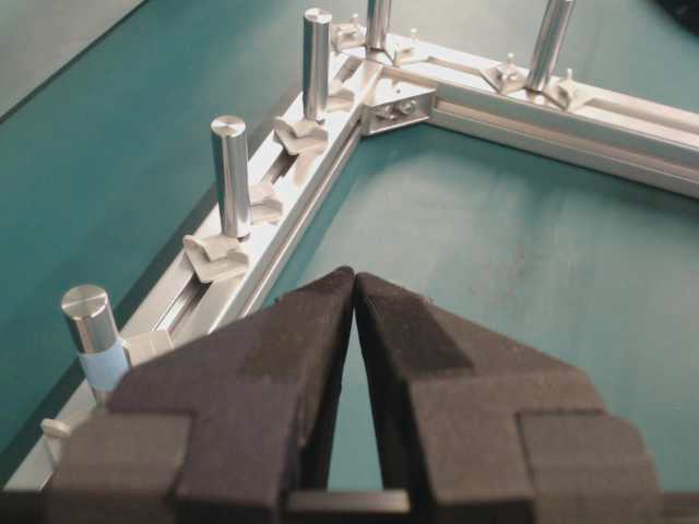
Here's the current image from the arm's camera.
Query: Tell me the distance between the camera and pixel 244,23. Reply in plain English.
Result: The photo places pixel 244,23 at a depth of 17.1 inches.
Query: Tell me the distance between the camera and pixel 638,123. Reply in plain English.
Result: The photo places pixel 638,123 at a depth of 13.6 inches.
Query: Tell me the distance between the camera and pixel 646,344. Reply in plain English.
Result: The photo places pixel 646,344 at a depth of 11.2 inches.
Query: Tell me the distance between the camera and pixel 659,202. Reply in plain English.
Result: The photo places pixel 659,202 at a depth of 13.5 inches.
Query: Tell me the distance between the camera and pixel 24,325. Reply in plain English.
Result: The photo places pixel 24,325 at a depth of 10.8 inches.
Query: Tell me the distance between the camera and pixel 193,44. Reply in plain English.
Result: The photo places pixel 193,44 at a depth of 16.4 inches.
Query: For the log: distance between pixel 193,44 and pixel 646,344? Reply in plain English.
Result: The vector from pixel 193,44 to pixel 646,344 has a length of 11.8 inches.
